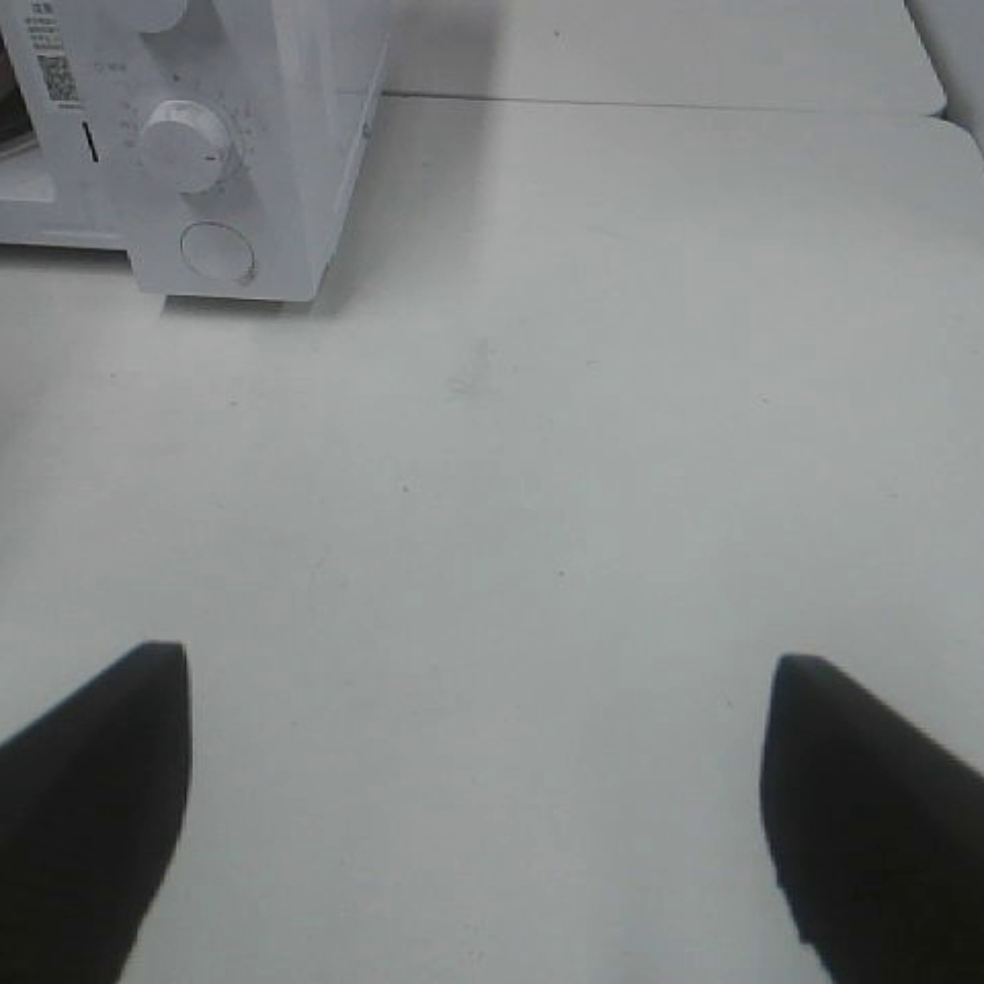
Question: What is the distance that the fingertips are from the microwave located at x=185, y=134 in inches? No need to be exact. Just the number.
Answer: 15

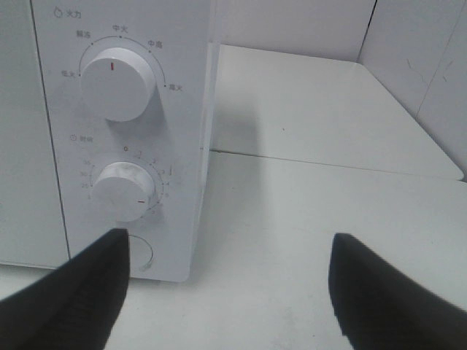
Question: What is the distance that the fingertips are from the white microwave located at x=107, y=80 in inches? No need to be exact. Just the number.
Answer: 5

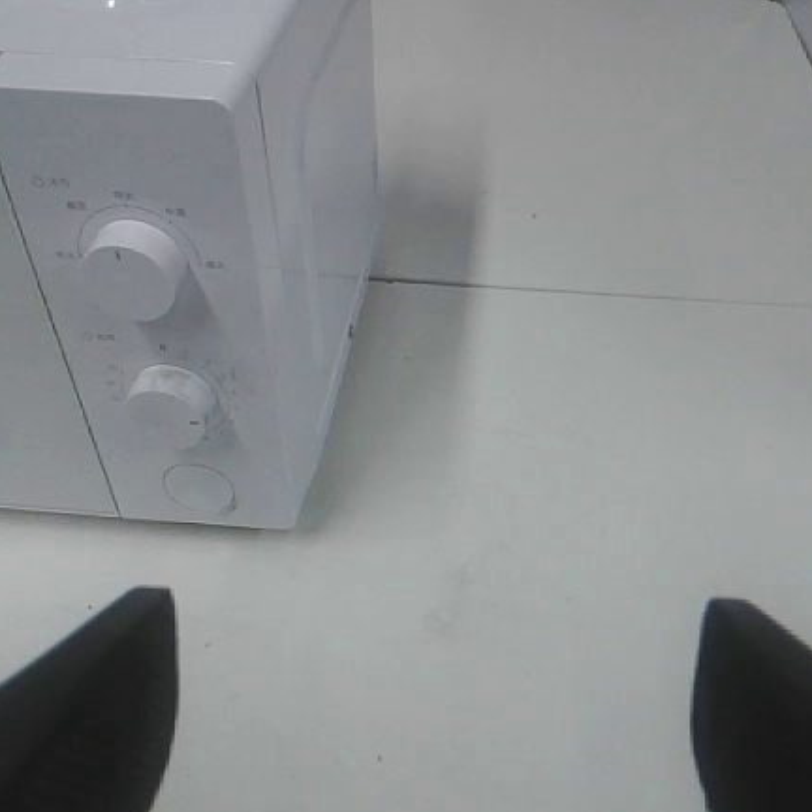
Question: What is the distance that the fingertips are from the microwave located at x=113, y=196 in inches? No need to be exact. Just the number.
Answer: 11

